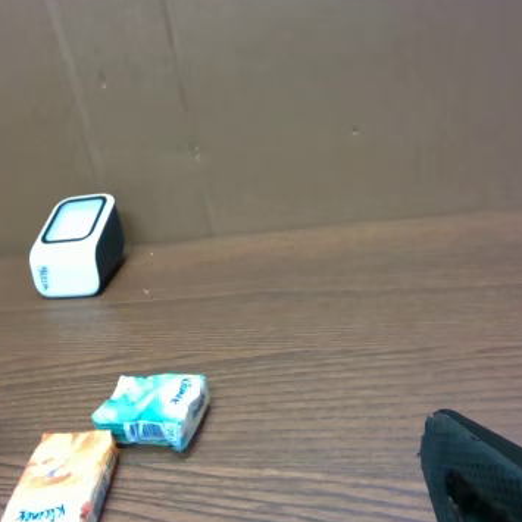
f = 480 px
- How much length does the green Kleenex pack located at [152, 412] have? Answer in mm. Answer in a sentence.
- Based on the photo, the length of the green Kleenex pack located at [152, 412] is estimated at 75 mm.
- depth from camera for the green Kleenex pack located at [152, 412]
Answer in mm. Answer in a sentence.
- The green Kleenex pack located at [152, 412] lies at roughly 326 mm from the camera.
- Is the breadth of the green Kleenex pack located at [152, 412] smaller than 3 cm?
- No.
